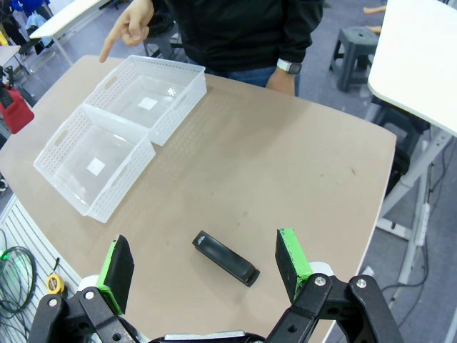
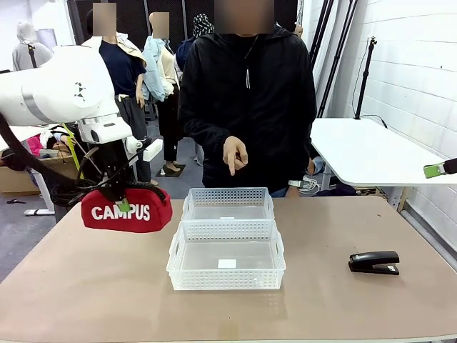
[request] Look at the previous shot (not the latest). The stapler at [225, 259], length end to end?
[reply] About 11.9 centimetres.
